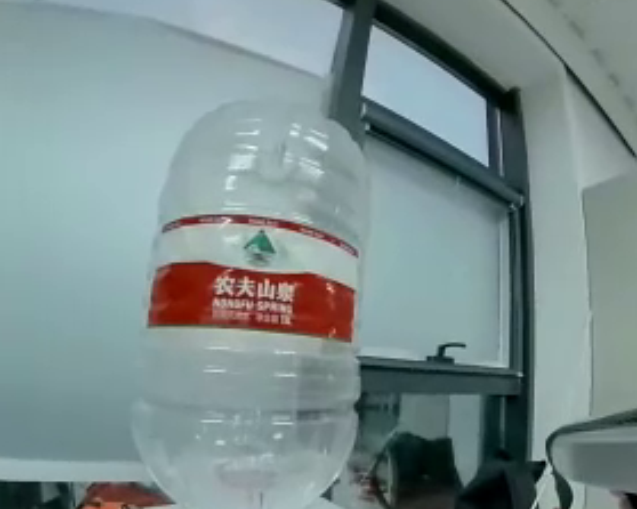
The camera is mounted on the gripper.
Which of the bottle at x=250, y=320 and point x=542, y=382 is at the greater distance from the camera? I'd go with point x=542, y=382.
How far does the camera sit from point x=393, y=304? Roughly 101.8 cm from the viewpoint.
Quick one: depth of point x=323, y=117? Looks like 38.6 cm.
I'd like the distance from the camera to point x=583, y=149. It's about 127.7 cm away.
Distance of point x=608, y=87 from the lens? 148.6 cm.
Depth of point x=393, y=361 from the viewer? I'd estimate 89.5 cm.
